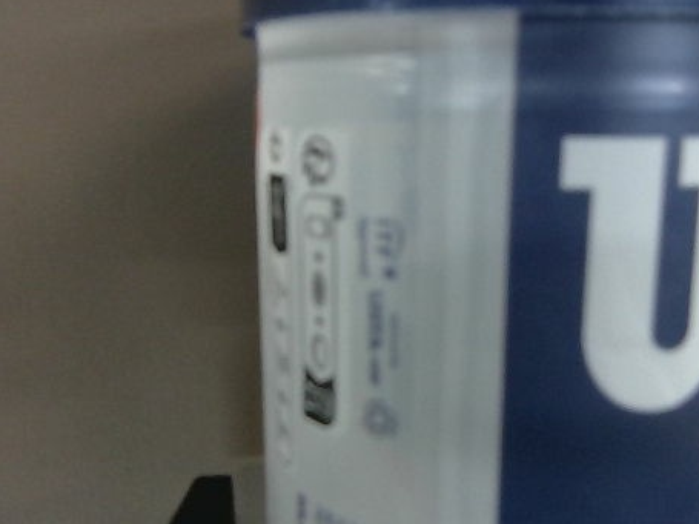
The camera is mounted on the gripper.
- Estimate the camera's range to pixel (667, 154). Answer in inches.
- 3 in
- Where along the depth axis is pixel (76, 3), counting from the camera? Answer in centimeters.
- 13 cm
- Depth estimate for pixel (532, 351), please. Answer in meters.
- 0.08 m
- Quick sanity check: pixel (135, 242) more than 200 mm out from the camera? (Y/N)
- N
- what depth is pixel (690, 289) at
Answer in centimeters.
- 9 cm
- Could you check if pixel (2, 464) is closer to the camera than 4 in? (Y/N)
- N
